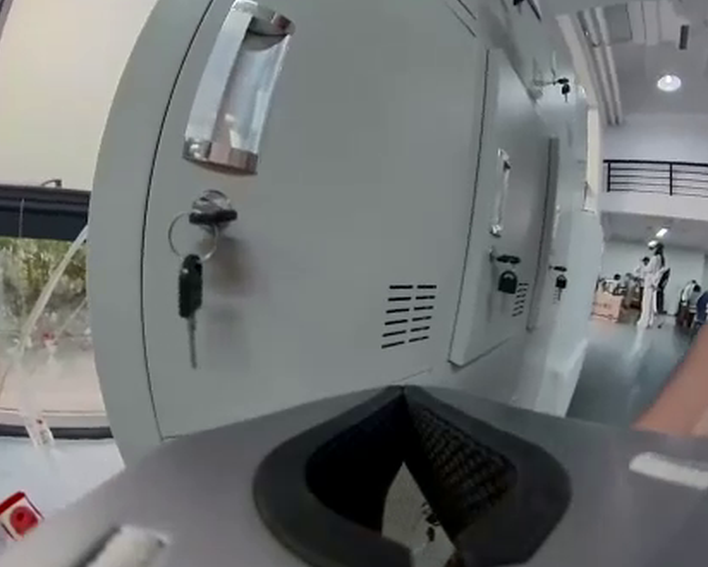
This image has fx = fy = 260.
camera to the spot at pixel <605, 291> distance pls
That's 355.6 centimeters.
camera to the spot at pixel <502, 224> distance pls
That's 30.1 centimeters.
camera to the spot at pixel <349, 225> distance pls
That's 18.7 centimeters.
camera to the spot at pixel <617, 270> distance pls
That's 393.8 centimeters.
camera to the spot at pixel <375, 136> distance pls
That's 18.2 centimeters.
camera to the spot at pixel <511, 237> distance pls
That's 33.4 centimeters.
